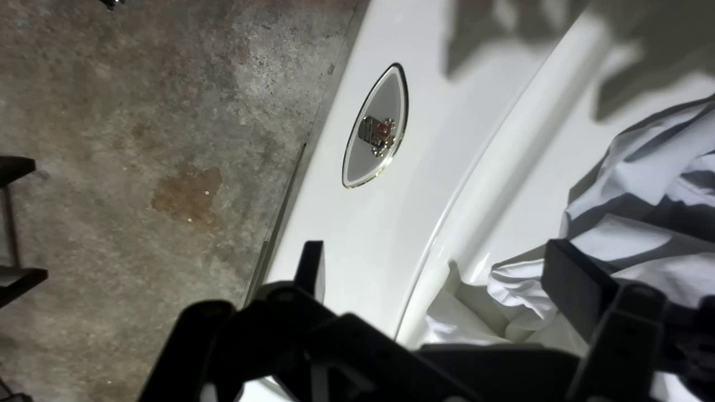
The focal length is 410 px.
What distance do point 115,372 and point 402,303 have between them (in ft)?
5.876

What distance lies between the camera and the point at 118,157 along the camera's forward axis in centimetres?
121.6

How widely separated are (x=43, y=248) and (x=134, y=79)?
705 mm

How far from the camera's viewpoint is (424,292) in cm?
31.0

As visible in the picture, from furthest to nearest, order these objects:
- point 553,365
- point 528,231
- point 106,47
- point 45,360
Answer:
1. point 45,360
2. point 106,47
3. point 528,231
4. point 553,365

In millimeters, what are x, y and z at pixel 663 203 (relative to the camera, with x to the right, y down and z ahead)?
(168, 0, 227)

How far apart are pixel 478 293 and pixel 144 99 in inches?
44.93

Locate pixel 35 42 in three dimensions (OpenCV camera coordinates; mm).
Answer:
(-845, -419, 1067)

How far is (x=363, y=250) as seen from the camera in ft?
1.042

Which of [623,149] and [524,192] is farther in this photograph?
[524,192]

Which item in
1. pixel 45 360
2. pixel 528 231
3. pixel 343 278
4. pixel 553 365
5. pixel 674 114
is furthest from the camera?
pixel 45 360

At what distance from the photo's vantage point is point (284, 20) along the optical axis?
1048mm

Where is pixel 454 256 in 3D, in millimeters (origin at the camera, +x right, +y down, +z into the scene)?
(67, 38, 291)

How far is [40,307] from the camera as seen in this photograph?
1.491 metres

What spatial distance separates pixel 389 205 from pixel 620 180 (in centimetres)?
14.2

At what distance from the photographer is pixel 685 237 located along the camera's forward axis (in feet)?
0.703

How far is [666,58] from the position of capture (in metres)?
0.214

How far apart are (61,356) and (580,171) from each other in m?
1.994

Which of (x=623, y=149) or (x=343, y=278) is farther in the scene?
(x=343, y=278)

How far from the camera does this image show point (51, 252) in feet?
4.500

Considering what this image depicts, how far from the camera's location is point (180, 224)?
1.327 metres

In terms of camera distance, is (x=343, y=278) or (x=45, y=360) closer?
(x=343, y=278)

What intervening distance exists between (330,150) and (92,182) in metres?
1.238
